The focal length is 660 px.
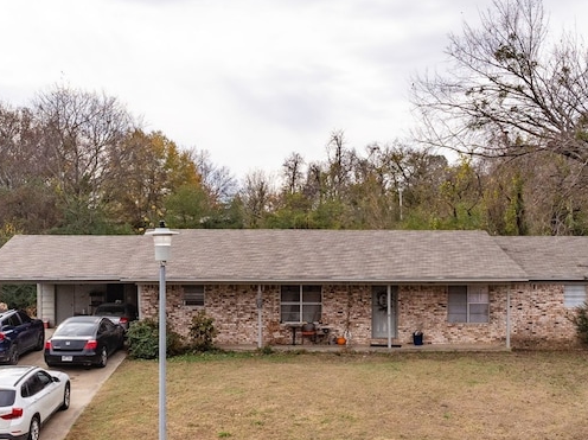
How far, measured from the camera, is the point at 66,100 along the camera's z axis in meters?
48.0

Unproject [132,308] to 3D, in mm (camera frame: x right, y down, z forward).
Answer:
(-6112, 3360, 24740)

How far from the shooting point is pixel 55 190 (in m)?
42.0

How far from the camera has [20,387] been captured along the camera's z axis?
40.1 ft

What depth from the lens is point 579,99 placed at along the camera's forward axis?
25009 millimetres

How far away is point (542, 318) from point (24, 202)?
99.2 ft

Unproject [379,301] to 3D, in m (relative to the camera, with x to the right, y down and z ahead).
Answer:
(3.10, 2.96, 23.74)

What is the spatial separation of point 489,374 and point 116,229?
85.3 ft

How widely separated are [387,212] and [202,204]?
12.8 meters

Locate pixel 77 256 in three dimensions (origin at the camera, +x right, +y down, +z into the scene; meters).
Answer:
(-8.55, 1.45, 25.92)

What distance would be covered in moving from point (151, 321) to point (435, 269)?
10.0 metres

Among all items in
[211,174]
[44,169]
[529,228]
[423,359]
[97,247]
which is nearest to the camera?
[423,359]

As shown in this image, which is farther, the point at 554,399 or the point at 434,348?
the point at 434,348

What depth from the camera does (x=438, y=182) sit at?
48.0 meters

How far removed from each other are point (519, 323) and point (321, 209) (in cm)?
2123

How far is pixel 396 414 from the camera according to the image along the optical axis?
1454cm

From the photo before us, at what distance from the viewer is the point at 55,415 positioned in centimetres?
1447

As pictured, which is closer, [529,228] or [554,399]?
[554,399]

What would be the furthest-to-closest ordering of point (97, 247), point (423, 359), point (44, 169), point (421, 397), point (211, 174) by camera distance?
point (211, 174) → point (44, 169) → point (97, 247) → point (423, 359) → point (421, 397)

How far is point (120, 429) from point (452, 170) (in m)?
35.2

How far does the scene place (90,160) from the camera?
46.8m

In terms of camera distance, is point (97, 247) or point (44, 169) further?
point (44, 169)

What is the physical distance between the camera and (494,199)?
37.4 metres
